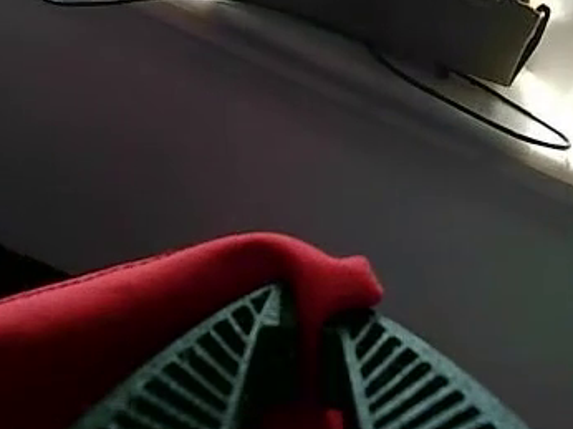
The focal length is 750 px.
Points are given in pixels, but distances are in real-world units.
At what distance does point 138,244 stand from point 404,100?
237 millimetres

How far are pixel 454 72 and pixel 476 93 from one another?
23 mm

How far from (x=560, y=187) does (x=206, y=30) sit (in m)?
0.247

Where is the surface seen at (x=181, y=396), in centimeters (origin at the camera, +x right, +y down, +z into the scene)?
(-1.4, 2.4, 10.3)

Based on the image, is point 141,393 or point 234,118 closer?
point 141,393

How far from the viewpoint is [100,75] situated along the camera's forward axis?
20.30 inches

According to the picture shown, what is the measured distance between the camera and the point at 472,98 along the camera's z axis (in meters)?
0.489

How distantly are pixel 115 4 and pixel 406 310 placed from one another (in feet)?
0.953

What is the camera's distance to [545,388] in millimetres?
550

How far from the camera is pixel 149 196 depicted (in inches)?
21.87

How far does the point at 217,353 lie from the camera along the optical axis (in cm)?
11.5

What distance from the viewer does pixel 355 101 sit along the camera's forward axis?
0.478 metres

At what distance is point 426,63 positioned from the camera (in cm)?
50.5

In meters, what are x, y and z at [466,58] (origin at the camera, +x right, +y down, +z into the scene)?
(0.122, -0.105, 0.499)

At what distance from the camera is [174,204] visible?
1.817ft

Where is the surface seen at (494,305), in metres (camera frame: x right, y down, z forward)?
(0.146, 0.064, 0.524)

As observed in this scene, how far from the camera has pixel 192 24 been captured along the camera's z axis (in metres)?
0.481

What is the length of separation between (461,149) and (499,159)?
0.025m

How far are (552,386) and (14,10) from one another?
45.8 cm

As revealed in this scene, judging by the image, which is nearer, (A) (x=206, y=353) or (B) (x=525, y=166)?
(A) (x=206, y=353)

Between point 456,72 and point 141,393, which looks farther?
point 456,72
